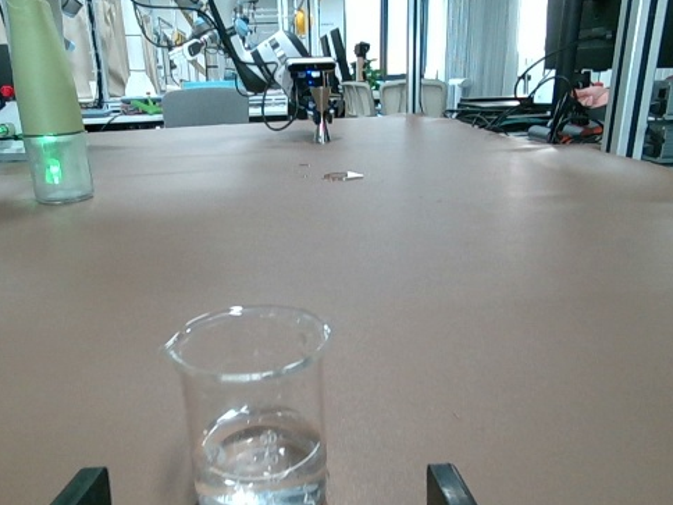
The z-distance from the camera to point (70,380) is 258 millimetres.
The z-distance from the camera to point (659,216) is 524 millimetres.
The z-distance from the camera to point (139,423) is 223 millimetres.
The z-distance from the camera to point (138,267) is 420 millimetres.
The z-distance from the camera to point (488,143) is 1088 millimetres.
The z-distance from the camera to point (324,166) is 886 millimetres.
